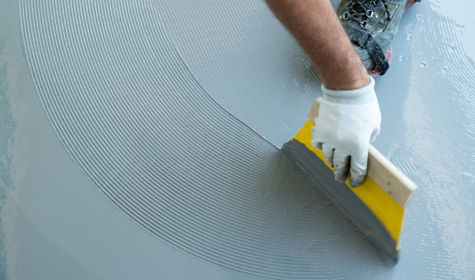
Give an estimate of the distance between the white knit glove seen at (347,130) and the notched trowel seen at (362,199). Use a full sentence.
The Euclidean distance from the white knit glove seen at (347,130) to the notched trowel seen at (362,199) measures 0.165 m.
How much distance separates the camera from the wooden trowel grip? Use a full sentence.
As far as I can tell, the wooden trowel grip is 1.073 m from the camera.
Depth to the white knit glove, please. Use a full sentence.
The z-distance from the camera to the white knit glove is 1.078 m.
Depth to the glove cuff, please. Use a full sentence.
In this image, the depth of the glove cuff is roughly 1.070 m.
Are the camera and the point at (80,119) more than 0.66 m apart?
Yes.
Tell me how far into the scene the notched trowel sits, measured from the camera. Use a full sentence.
The camera is separated from the notched trowel by 1.175 m.
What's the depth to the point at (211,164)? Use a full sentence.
From where the picture was taken, the point at (211,164) is about 1.289 m away.
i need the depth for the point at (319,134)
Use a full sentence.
The point at (319,134) has a depth from the camera of 1.119 m.
